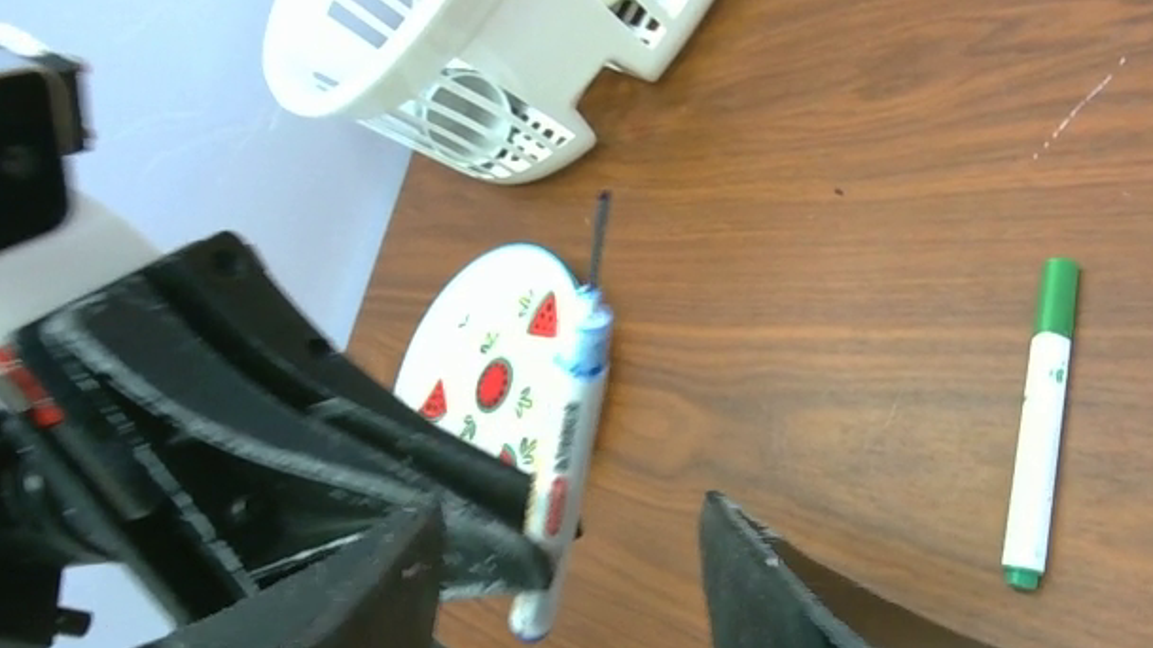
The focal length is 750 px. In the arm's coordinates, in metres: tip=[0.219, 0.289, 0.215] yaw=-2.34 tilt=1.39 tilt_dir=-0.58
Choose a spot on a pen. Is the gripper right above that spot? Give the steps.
Pen: at (1028, 516)
Going straight down, the gripper lands at: (954, 632)
Offset right in the picture ~ 0.036 m
Offset up in the picture ~ 0.035 m
Picture right, in the arm's axes = (cos(yaw), sin(yaw)) = (cos(-2.34), sin(-2.34)) = (-0.696, -0.718)
Picture up, in the arm's axes = (-sin(yaw), cos(yaw)) = (0.718, -0.696)
Move = offset right * picture right + offset up * picture up = 0.036 * (-0.696, -0.718) + 0.035 * (0.718, -0.696) = (0.000, -0.050) m
Goal = tip + move = (0.219, 0.289) + (0.000, -0.050) = (0.219, 0.239) m
Length of the move = sqrt(0.000**2 + (-0.050)**2) = 0.050 m
Lined up (within 0.02 m)? 0.050 >= 0.02, so no
